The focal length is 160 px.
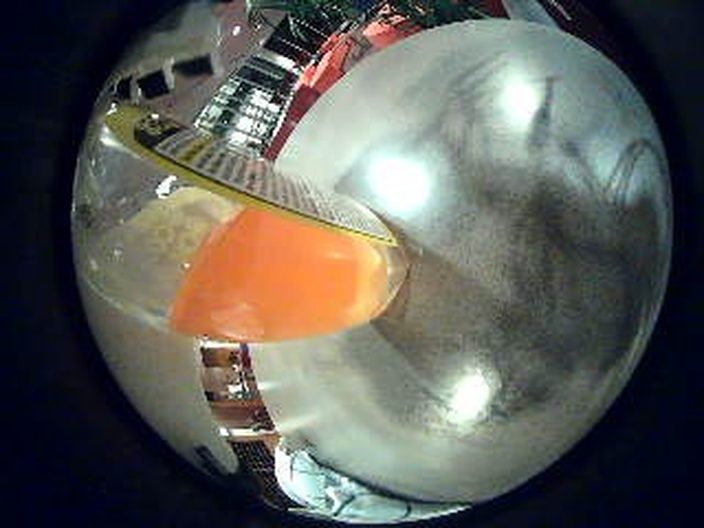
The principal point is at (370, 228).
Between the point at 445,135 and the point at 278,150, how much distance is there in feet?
2.570

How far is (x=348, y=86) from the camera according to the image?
0.520 feet

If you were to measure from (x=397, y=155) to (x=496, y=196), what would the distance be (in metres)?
0.056

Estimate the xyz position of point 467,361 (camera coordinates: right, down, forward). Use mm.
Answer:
(35, 52, 45)

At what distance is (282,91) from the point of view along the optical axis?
12.318 feet

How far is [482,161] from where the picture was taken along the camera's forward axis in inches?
2.17

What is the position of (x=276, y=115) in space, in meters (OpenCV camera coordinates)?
(-2.770, -3.034, 3.689)

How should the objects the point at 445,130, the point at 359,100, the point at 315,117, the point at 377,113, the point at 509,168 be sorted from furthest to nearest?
the point at 315,117, the point at 359,100, the point at 377,113, the point at 445,130, the point at 509,168

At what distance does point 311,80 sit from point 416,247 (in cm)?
421.9

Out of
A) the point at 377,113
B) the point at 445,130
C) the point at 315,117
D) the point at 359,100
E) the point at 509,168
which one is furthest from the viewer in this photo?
the point at 315,117

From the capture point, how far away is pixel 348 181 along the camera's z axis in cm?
11.5

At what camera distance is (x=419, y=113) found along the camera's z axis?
3.19 inches

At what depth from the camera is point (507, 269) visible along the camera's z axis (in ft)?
0.146

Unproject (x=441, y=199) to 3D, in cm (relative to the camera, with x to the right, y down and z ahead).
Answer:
(2.8, -1.0, 6.6)

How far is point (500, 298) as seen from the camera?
0.044 metres

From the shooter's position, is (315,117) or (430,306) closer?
(430,306)

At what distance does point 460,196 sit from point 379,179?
0.048m

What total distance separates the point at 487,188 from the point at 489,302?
41 millimetres

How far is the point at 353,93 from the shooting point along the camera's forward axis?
0.145 m

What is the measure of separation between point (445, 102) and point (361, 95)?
0.316 ft

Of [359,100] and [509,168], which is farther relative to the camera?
[359,100]

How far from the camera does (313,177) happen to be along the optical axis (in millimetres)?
164
